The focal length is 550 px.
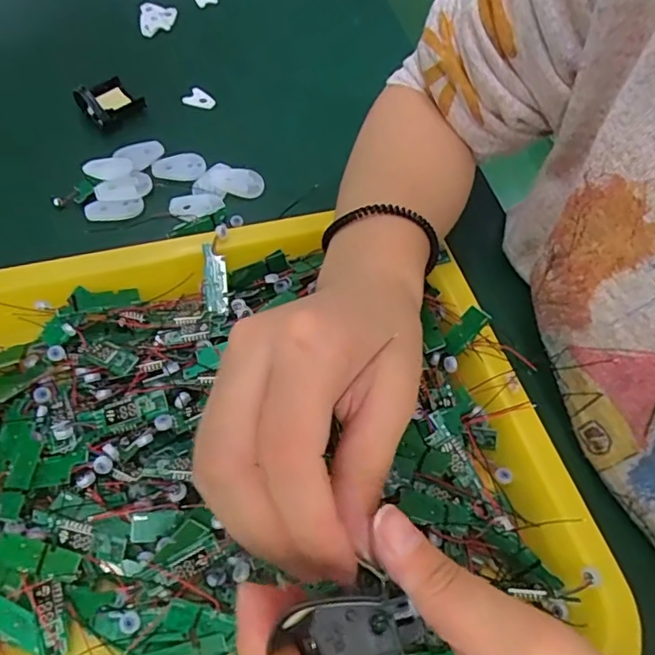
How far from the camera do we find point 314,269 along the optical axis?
0.309m

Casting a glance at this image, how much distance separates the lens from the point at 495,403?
0.911 ft

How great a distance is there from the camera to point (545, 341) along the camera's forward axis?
29.7cm

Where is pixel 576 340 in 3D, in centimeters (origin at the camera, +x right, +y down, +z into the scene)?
(11.9, 0.6, 26.5)

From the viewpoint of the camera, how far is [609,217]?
0.232 meters

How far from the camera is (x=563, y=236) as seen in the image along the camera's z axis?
256mm

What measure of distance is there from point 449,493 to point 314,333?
138 millimetres

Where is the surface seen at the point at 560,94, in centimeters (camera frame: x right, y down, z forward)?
(10.6, -10.7, 25.0)

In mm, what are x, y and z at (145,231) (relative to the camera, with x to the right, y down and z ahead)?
(-117, -62, 345)

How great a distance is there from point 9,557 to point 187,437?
0.086 m

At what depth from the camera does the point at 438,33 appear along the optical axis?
0.928 feet

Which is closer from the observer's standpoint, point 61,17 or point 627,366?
point 627,366

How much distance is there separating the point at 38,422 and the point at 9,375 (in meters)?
0.042

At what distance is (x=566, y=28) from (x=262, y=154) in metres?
0.419

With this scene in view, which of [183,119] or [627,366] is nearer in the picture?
[627,366]

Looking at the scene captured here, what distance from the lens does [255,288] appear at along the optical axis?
1.000 feet

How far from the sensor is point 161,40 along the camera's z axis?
46.0cm

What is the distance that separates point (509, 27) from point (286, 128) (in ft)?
1.264

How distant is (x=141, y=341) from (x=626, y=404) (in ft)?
0.774

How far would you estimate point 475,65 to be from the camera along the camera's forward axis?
26.8 centimetres

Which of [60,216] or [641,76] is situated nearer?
[641,76]

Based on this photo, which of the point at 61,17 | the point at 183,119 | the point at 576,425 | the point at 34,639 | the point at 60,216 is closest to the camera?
the point at 34,639

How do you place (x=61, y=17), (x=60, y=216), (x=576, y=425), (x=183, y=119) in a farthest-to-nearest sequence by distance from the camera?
(x=60, y=216) → (x=61, y=17) → (x=183, y=119) → (x=576, y=425)
